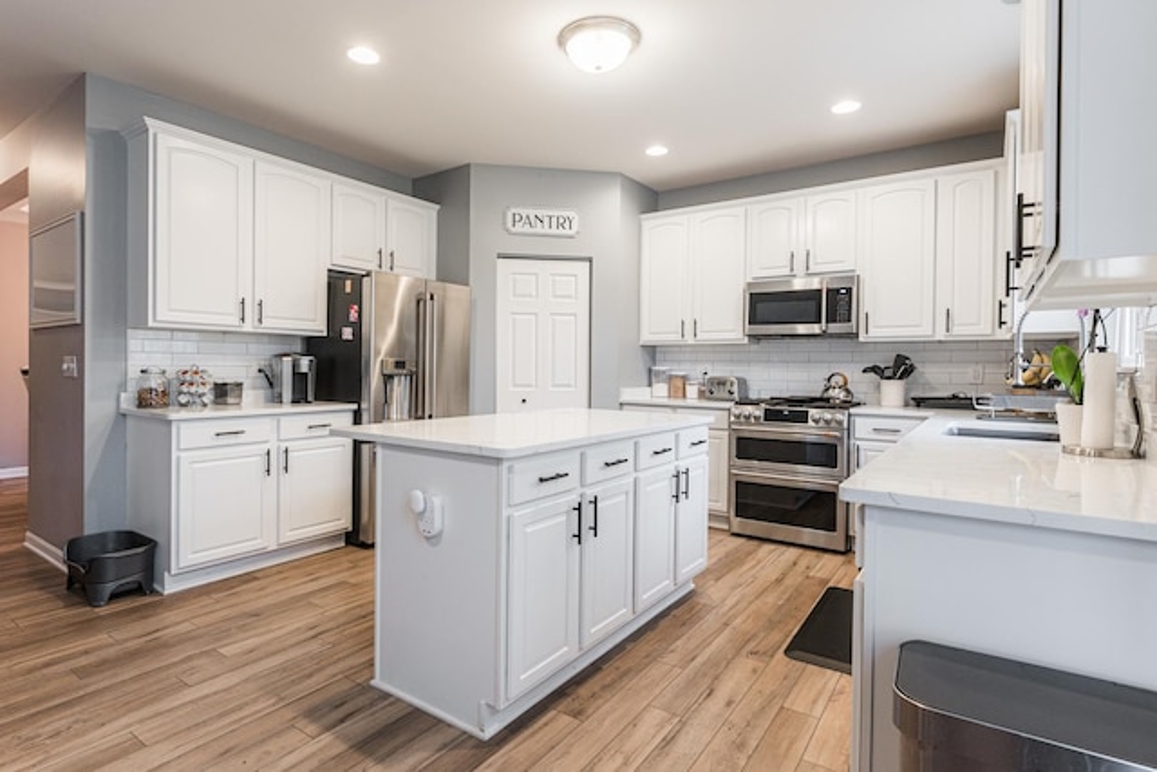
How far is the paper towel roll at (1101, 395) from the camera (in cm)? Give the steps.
Edges: (1101, 351), (1097, 451)
Real size ≈ 29.5 cm
Size in the image = √((1101 - 1097)² + (451 - 351)²) = 100 px
Focal length ≈ 610 px
Depth = focal length × real size / size in the image = 610 × 29.5 / 100 = 179.9 cm
